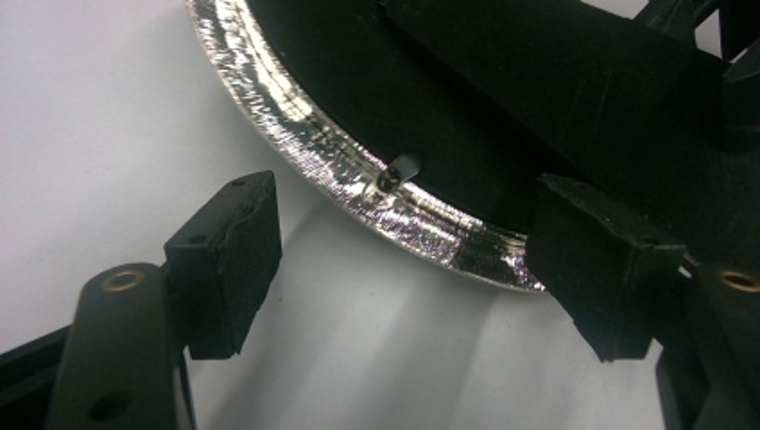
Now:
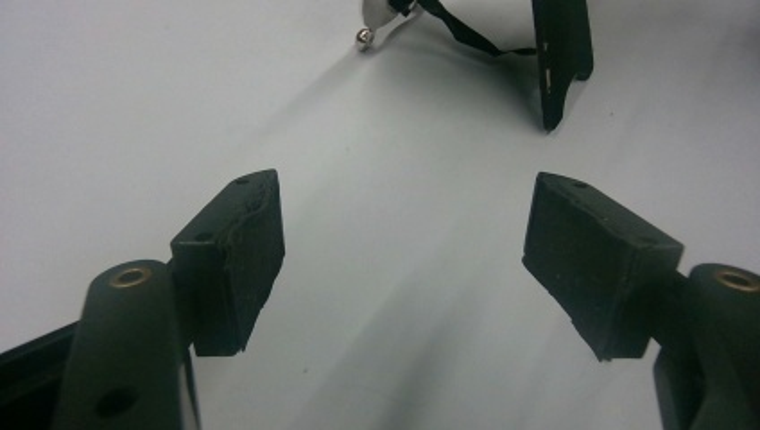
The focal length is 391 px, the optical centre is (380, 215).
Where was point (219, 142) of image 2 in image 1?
[11, 288]
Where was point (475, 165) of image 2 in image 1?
[496, 326]
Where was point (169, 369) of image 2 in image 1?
on the gripper
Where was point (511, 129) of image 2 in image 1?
hidden
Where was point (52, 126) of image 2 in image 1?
out of view
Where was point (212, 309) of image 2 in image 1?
on the gripper
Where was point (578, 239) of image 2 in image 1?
on the gripper
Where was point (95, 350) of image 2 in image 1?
on the gripper
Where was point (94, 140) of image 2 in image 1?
out of view
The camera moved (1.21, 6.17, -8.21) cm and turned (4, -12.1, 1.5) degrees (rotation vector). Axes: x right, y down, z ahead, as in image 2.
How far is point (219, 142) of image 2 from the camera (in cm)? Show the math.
Match in image 1: (11, 288)
Lens distortion: small
Corrected for the turn = (11, 288) rotated by (-4, 12.1, -1.5) degrees = (141, 311)
Parallax in y = 311 − 142 = 169 px
Pixels from centre = 311 − 215 = 96 px
Depth = (focal length × move down − pixels from centre × move ahead) ÷ parallax = (391 × 6.17 − 96 × (-8.21)) ÷ 169 = (2412.47 − (-788.16)) ÷ 169 = 3200.63 ÷ 169 = 18.9 cm
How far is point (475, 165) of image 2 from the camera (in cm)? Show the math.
Match in image 1: (496, 326)
Lens distortion: small
Corrected for the turn = (496, 326) rotated by (-4, 12.1, -1.5) degrees = (601, 364)
Parallax in y = 364 − 165 = 199 px
Pixels from centre = 364 − 215 = 149 px
Depth = (focal length × move down − pixels from centre × move ahead) ÷ parallax = (391 × 6.17 − 149 × (-8.21)) ÷ 199 = (2412.47 − (-1223.29)) ÷ 199 = 3635.76 ÷ 199 = 18.3 cm
